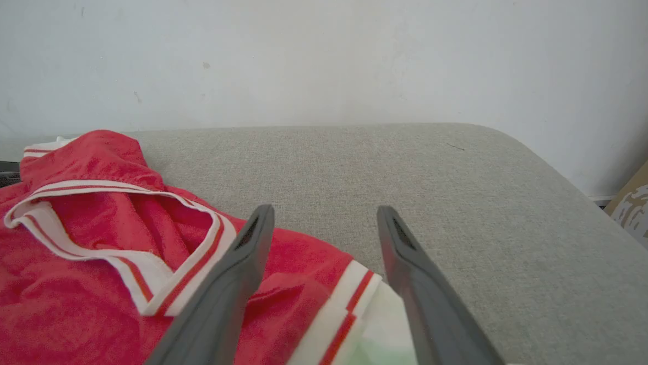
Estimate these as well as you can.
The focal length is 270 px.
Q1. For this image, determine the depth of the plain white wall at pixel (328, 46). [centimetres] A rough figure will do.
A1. ~40 cm.

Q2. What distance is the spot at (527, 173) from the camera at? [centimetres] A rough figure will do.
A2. ~28 cm.

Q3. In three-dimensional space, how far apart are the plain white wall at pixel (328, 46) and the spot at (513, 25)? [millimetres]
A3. ~283 mm.

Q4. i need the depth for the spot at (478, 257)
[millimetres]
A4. ~184 mm.

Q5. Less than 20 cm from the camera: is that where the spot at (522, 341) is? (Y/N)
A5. Y.

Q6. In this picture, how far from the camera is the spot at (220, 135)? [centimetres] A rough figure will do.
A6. ~33 cm.

